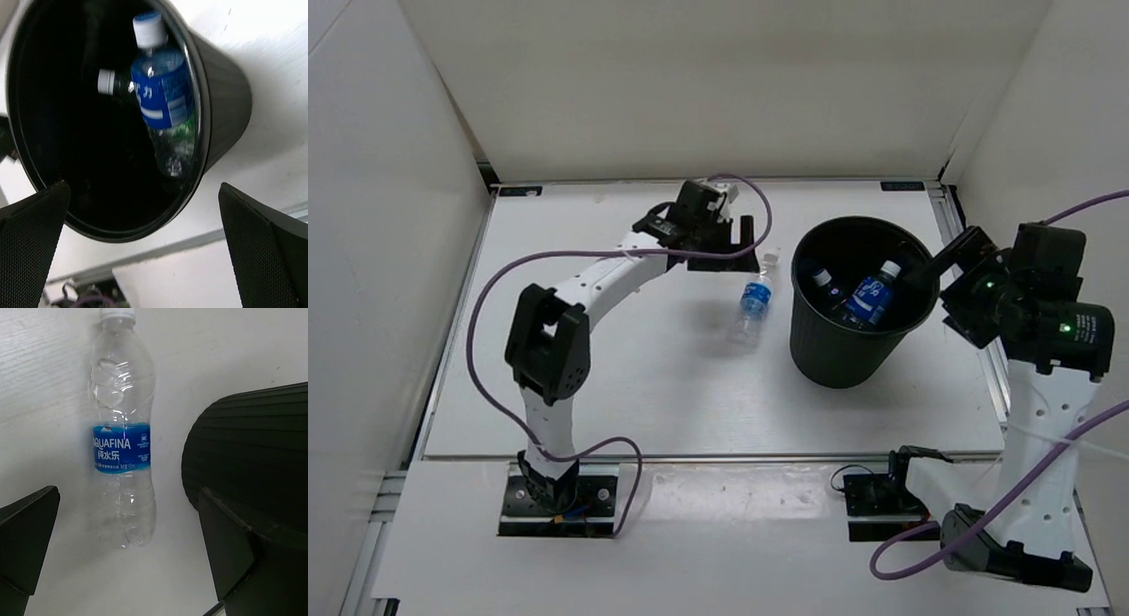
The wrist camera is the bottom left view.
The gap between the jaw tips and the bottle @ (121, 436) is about 8.7 cm.
